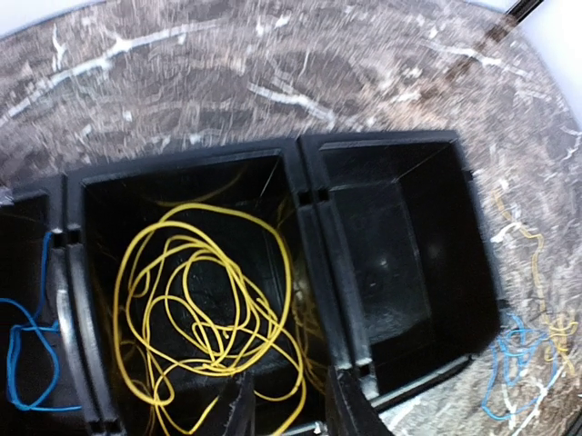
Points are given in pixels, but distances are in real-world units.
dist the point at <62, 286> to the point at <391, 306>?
It comes to 22.0 centimetres.

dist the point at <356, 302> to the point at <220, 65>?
It comes to 22.5 centimetres.

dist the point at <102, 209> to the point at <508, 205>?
It comes to 38.0 centimetres.

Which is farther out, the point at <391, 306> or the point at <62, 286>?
That's the point at <391, 306>.

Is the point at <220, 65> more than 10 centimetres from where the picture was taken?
Yes.

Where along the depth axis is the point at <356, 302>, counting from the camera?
14.2 centimetres.

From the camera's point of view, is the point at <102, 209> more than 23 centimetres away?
No.

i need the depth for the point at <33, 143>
Its depth is about 19.7 centimetres.

